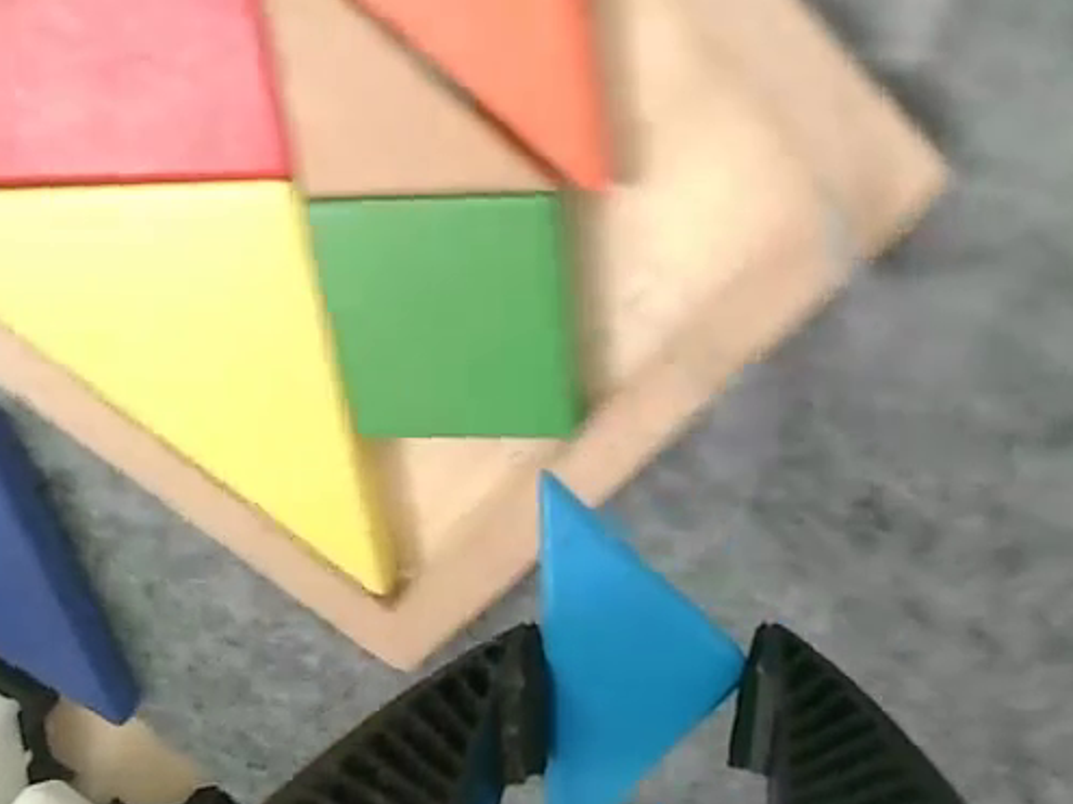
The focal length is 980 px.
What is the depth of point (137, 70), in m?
0.128
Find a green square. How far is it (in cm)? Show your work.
Pixel: (443, 308)
Edges: (330, 319), (573, 314)
Size in pixels = √((573 - 330)² + (319 - 314)²) = 243 px
True size ≈ 3.5 cm
Depth = focal length · true size / size in pixels = 980 · 3.5 / 243 = 14.1 cm
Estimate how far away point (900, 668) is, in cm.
17.5
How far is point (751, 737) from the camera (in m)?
0.115
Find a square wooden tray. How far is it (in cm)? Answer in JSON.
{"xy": [865, 165], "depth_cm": 12.8}
